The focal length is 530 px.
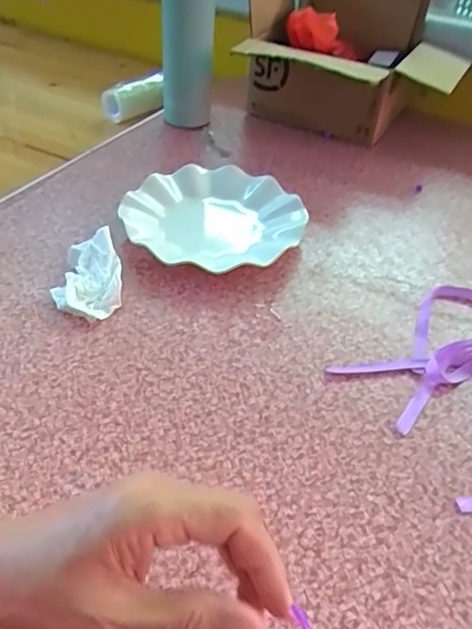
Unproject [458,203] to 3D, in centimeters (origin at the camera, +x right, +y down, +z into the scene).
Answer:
(25.6, -12.9, 62.5)

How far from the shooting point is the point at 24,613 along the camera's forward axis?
0.684 feet

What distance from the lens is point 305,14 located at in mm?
666

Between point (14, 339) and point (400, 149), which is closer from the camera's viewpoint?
point (14, 339)

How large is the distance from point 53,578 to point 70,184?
0.496m

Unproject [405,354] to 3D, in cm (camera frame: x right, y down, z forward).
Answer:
(14.0, 3.3, 45.0)

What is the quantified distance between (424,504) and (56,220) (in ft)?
1.438

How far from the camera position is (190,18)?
61.1 centimetres

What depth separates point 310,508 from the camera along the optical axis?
1.143 feet

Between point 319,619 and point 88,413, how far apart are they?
7.87 inches

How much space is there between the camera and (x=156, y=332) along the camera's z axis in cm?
45.1

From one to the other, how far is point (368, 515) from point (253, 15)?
2.033 feet

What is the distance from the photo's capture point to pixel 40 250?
524mm

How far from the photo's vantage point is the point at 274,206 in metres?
0.571

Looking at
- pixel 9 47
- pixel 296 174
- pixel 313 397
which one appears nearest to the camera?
pixel 313 397

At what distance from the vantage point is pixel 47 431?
1.226ft

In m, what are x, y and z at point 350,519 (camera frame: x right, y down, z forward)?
(0.072, 0.130, 0.346)

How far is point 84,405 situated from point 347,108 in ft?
1.666

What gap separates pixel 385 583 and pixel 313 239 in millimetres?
335

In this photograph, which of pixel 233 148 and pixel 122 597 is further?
pixel 233 148

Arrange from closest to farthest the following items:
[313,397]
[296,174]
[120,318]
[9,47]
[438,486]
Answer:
[438,486] → [313,397] → [120,318] → [296,174] → [9,47]

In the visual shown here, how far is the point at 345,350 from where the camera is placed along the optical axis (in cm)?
45.2
